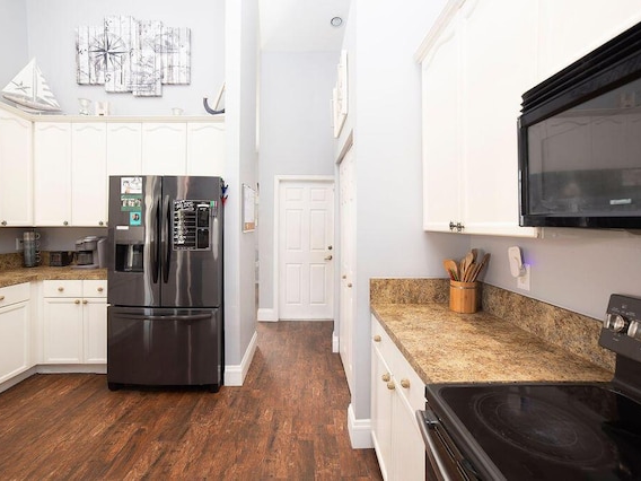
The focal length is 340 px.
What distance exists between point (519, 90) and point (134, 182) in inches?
105

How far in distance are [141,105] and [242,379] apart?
3.03 meters

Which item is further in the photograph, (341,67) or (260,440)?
(341,67)

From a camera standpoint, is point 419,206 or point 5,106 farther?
point 5,106

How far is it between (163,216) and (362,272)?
172 centimetres

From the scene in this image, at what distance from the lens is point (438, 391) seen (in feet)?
3.13

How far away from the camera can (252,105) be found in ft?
11.9

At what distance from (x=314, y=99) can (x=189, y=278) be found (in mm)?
3366

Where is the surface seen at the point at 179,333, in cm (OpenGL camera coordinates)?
(-114, -76, -272)

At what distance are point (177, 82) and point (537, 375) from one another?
3976 millimetres

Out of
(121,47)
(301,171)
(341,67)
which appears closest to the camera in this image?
(341,67)

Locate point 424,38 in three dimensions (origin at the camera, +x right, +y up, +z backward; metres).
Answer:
(0.53, 1.03, -1.74)

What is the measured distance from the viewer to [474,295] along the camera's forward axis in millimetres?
1780

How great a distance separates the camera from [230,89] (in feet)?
9.60

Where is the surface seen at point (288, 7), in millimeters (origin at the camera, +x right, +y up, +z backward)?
(-385, 2766, -4003)

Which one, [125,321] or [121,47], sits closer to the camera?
[125,321]

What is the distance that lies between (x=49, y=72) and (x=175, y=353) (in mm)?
3342

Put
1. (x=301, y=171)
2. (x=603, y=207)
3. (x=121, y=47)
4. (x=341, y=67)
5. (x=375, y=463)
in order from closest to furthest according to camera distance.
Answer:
(x=603, y=207), (x=375, y=463), (x=341, y=67), (x=121, y=47), (x=301, y=171)

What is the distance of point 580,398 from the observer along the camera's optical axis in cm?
92

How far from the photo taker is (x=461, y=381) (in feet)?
3.30

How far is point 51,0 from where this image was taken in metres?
3.53

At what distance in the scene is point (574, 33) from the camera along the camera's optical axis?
0.86 m

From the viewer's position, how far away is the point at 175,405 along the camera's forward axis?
2.57m
